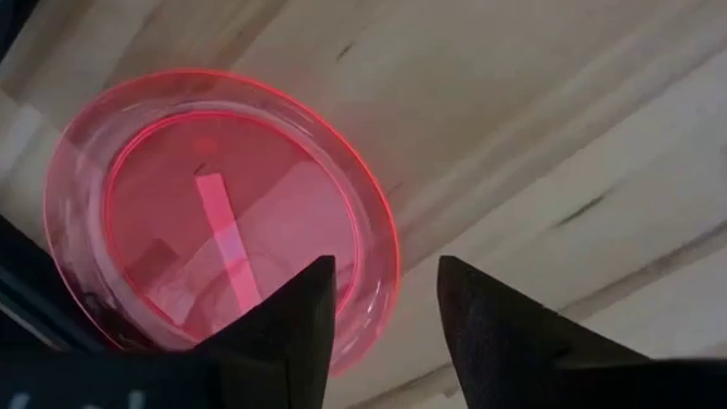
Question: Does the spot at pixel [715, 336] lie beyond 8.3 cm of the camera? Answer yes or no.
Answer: Yes

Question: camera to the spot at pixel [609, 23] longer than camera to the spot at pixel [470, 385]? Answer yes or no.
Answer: Yes

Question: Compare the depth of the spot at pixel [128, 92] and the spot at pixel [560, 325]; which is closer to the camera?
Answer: The spot at pixel [560, 325]

